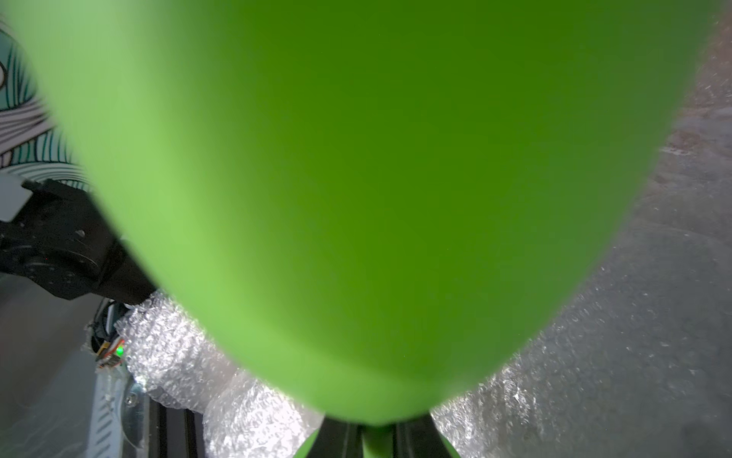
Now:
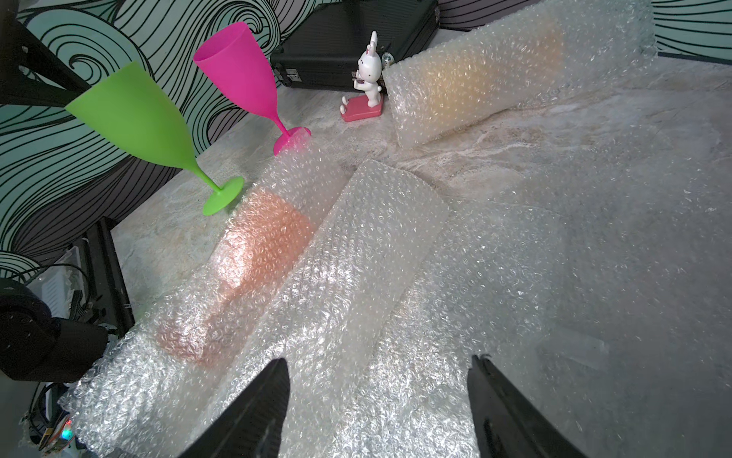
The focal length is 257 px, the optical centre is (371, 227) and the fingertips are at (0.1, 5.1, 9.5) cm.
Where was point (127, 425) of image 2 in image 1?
[172, 367]
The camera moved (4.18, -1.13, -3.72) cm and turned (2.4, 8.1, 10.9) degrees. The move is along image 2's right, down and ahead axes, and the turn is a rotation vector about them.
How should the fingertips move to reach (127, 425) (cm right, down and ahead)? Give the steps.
Match in image 1: (172, 367)
Lens distortion: small, but non-square pixels can throw off triangulation
Estimated depth ~ 21.7 cm
Right of the camera ~ -20.7 cm
Down from the camera ~ 15.7 cm
From the fingertips = (right, down, depth) - fingertips = (-20.7, 15.7, 21.7) - (0.1, 5.1, 9.5) = (-20.8, 10.6, 12.2) cm
If I closed now, would that point be between the fingertips? no
